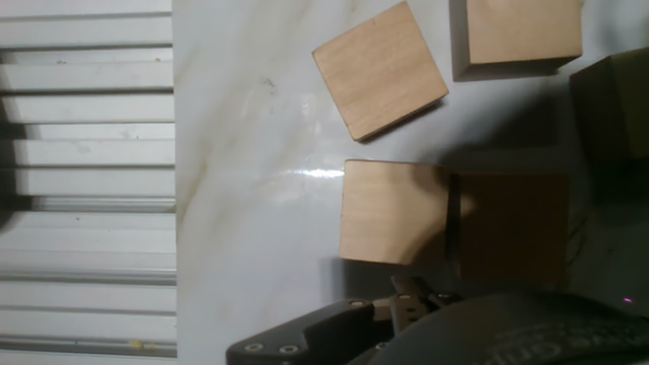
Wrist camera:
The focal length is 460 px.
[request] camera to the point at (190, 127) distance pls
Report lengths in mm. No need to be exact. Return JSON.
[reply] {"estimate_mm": 277}
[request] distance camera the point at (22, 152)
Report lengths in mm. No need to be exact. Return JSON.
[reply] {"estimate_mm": 290}
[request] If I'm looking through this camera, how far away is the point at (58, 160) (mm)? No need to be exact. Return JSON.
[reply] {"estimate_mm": 288}
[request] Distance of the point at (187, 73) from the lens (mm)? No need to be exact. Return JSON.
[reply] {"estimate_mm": 276}
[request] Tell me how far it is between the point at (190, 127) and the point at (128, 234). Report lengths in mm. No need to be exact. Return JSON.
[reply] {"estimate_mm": 77}
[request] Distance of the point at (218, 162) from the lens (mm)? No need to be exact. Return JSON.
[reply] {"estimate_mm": 276}
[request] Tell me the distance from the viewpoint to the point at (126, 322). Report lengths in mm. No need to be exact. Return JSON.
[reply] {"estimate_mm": 287}
